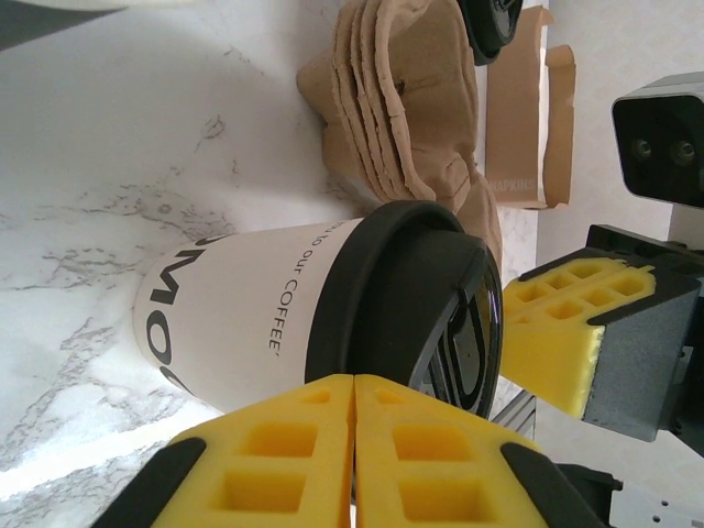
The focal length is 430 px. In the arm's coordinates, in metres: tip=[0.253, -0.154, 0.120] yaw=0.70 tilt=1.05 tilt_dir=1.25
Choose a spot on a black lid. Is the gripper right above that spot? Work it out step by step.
Black lid: at (409, 308)
Spot straight below the gripper: (260, 372)
Gap right in the image ≈ 0.010 m
Gap up in the image ≈ 0.019 m
Image right, in the arm's axes = (cos(yaw), sin(yaw)) = (cos(0.70), sin(0.70)) = (0.765, 0.644)
Image up, in the arm's axes = (-sin(yaw), cos(yaw)) = (-0.644, 0.765)
Move = gap right · image right + gap up · image up = 0.010 · (0.765, 0.644) + 0.019 · (-0.644, 0.765) = (-0.005, 0.021) m
Goal = tip + move = (0.253, -0.154) + (-0.005, 0.021) = (0.248, -0.133) m
Distance to move = √((-0.005)² + 0.021²) = 0.022 m
Lined up (within 0.02 m)? 0.022 ≥ 0.02, so no
